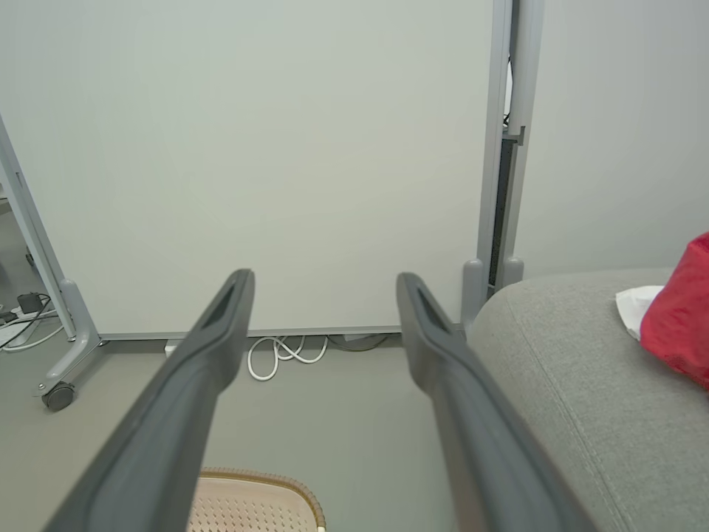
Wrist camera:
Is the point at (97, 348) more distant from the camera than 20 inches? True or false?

True

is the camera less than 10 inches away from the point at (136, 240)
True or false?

False

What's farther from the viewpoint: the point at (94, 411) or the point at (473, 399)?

point at (94, 411)

